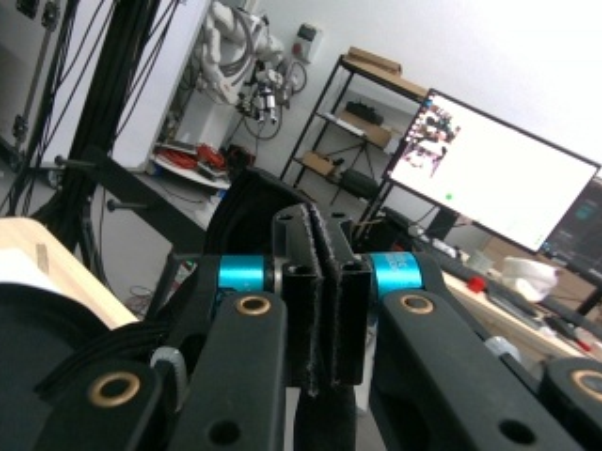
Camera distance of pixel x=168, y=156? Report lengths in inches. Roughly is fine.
107 in.
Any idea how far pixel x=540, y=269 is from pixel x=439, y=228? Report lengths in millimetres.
376 mm.
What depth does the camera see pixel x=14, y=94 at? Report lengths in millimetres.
1755 mm.
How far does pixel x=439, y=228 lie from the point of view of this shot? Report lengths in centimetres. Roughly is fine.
171 cm.
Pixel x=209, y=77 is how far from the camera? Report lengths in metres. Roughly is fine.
2.59 m.
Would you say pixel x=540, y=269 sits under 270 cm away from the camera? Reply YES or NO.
YES.
